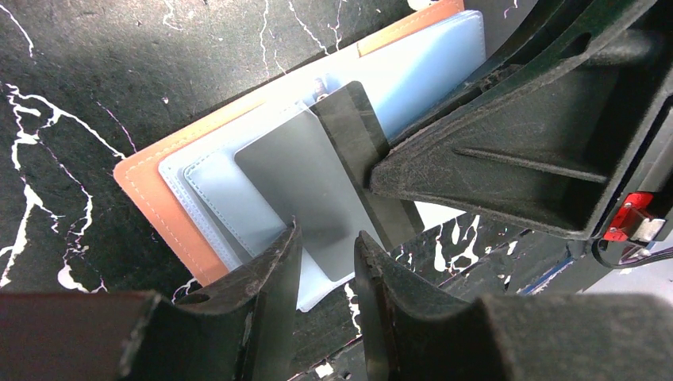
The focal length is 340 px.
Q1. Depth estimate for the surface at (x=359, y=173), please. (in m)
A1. 0.146 metres

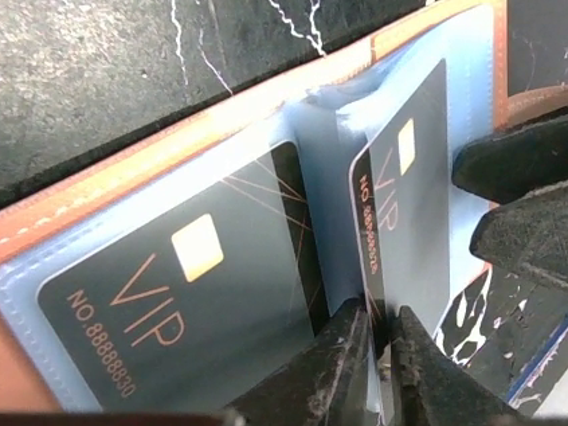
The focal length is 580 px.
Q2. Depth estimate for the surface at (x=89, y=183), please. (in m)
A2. 0.099 metres

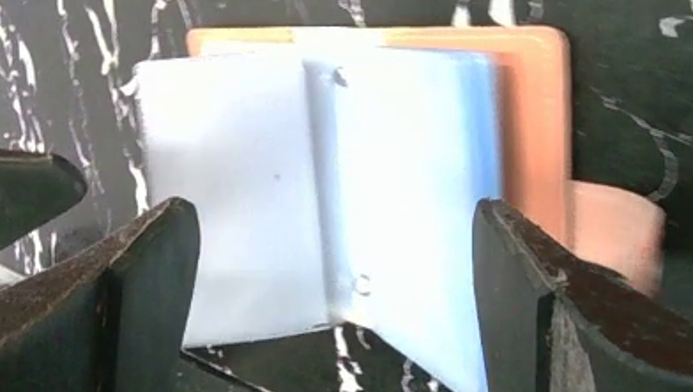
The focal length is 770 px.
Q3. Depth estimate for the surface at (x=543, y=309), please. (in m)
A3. 0.092 metres

